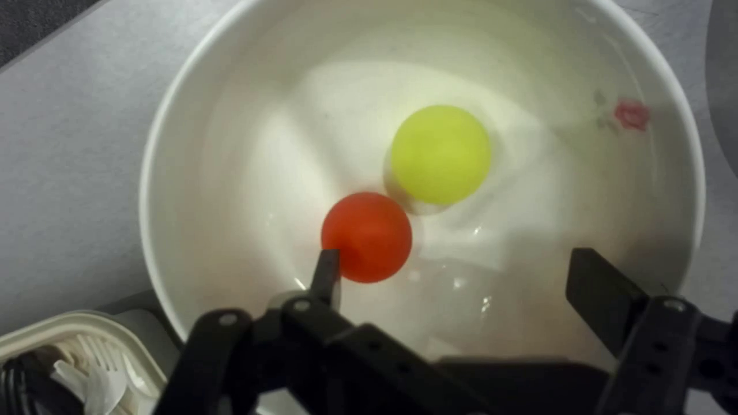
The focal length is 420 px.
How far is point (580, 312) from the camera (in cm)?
14.9
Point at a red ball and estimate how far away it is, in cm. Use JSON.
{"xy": [369, 233], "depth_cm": 16.2}
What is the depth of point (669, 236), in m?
0.136
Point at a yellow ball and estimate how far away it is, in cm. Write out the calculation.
Location: (440, 154)
Edge pixels: (391, 155), (491, 155)
Size in the image = 491 - 391 = 100 px
Actual size: about 4.1 cm
Distance from the camera = focal length * actual size / size in the image = 420 * 4.1 / 100 = 17.2 cm
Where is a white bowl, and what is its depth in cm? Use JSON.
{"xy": [150, 191], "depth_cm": 14.7}
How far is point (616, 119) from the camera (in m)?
0.137
